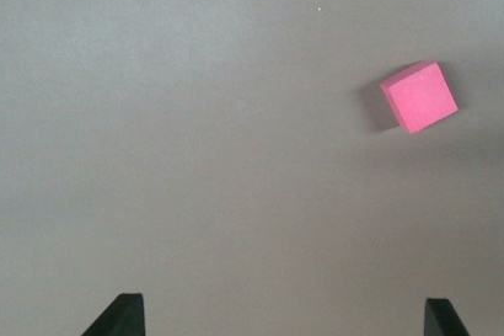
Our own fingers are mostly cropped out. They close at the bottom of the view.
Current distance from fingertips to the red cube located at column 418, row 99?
393 mm
